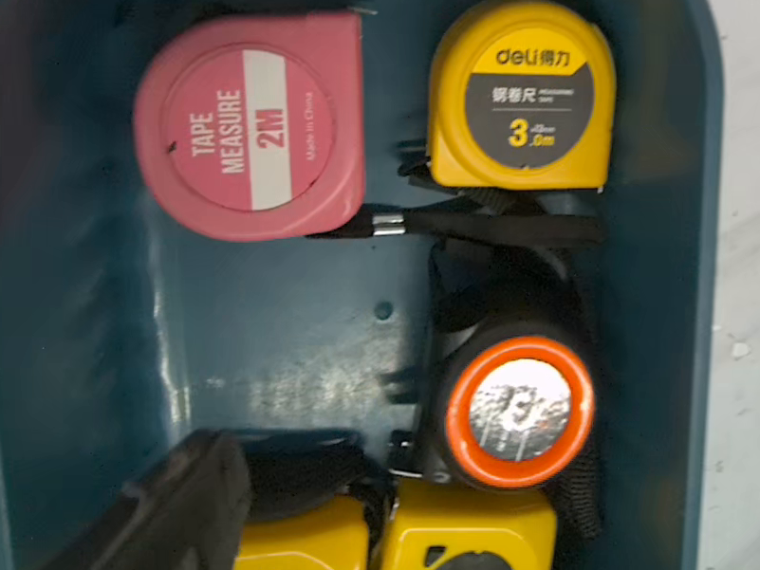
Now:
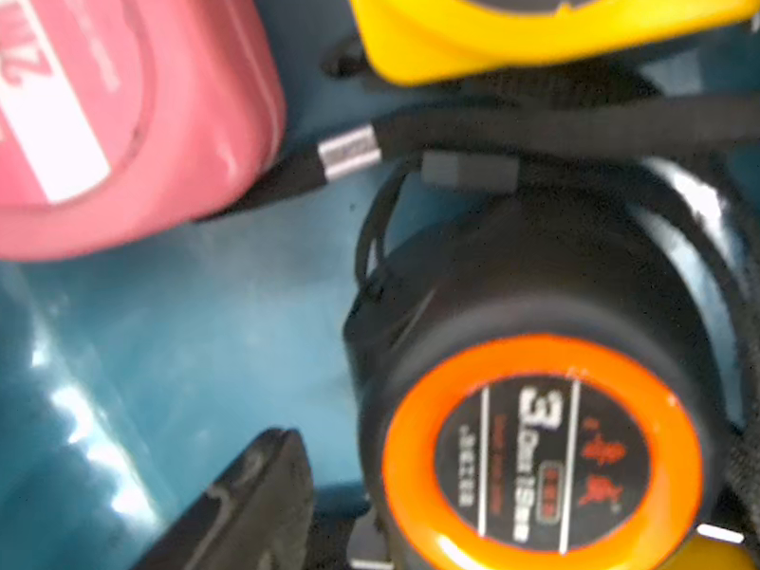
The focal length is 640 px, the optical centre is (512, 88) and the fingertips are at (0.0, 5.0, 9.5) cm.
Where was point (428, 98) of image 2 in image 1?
[443, 199]
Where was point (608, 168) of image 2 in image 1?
[521, 251]
